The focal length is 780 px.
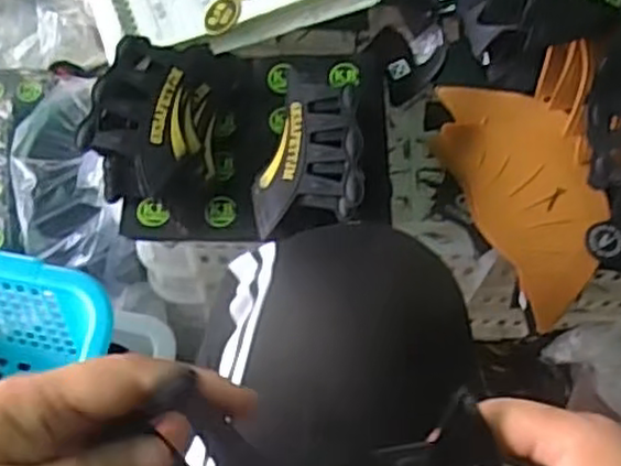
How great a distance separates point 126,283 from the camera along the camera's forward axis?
74.6 centimetres

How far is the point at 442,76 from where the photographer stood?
24.16 inches

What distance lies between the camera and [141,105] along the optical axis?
538 millimetres

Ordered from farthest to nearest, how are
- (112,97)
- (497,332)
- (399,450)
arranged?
(497,332)
(112,97)
(399,450)

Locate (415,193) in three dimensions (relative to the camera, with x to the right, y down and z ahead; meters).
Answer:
(0.081, -0.030, 0.596)

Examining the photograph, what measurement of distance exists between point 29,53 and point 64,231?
0.718 ft

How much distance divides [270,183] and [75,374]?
0.301 metres

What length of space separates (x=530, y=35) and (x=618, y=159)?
0.109 m

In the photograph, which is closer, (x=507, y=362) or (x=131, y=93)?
(x=131, y=93)

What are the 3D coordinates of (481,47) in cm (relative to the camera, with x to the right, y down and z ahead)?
(13.0, -14.1, 59.4)

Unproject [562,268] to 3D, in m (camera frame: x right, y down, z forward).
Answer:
(0.181, 0.025, 0.559)

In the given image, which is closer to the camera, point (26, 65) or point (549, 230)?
point (549, 230)

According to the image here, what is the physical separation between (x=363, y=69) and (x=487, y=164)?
0.117 metres

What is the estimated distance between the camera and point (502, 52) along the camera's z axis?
604 mm

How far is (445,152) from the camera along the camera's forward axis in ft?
1.948

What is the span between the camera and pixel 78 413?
0.834 feet

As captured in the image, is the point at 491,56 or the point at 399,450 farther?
the point at 491,56

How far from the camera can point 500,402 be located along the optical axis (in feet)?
0.981

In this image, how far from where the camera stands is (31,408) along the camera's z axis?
0.248m

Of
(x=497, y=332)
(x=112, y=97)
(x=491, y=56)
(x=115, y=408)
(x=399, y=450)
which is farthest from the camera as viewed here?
(x=497, y=332)

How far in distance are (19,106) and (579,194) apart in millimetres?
511

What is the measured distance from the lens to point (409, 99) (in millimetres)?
626

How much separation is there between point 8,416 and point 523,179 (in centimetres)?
42.8
